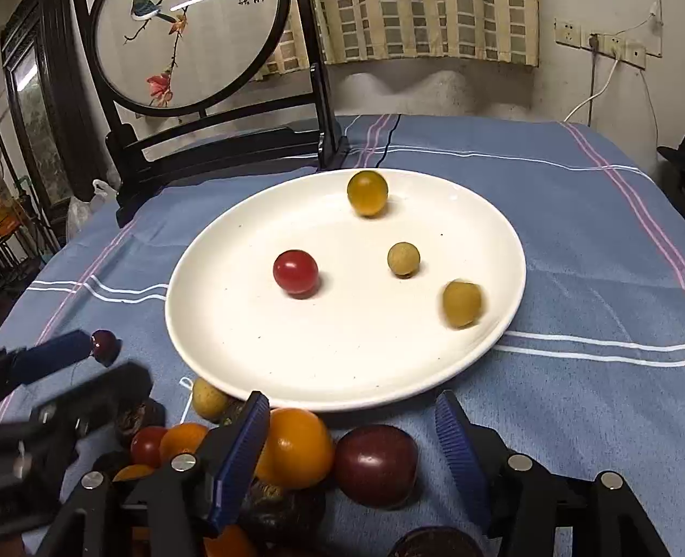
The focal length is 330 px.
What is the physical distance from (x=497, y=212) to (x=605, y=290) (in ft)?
0.351

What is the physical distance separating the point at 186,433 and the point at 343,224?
0.726 feet

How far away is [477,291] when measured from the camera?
18.2 centimetres

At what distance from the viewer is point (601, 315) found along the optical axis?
0.183 meters

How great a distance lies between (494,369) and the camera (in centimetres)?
17.3

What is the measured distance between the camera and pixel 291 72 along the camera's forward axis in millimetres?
865

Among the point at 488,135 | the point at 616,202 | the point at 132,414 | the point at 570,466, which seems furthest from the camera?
the point at 488,135

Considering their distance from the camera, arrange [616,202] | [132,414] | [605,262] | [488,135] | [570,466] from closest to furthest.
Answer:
[570,466] → [132,414] → [605,262] → [616,202] → [488,135]

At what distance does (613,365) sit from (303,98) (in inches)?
16.04

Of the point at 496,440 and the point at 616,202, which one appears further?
the point at 616,202

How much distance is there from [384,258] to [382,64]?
901 mm

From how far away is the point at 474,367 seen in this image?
17.7cm

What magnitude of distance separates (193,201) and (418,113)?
81.5cm

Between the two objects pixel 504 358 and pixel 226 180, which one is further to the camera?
pixel 226 180

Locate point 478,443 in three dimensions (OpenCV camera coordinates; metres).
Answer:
(0.038, 0.045, 0.079)

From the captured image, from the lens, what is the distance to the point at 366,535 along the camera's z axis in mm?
117

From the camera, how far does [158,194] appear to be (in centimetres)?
46.8

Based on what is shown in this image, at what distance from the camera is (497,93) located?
83.6 centimetres

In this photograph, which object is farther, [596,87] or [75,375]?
[596,87]

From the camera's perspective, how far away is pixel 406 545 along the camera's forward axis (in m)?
0.098

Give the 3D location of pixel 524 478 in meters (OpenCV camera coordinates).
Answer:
(0.044, 0.047, 0.061)

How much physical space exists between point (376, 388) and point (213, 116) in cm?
40.9

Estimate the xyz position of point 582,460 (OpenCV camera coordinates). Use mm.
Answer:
(123, 89, 118)
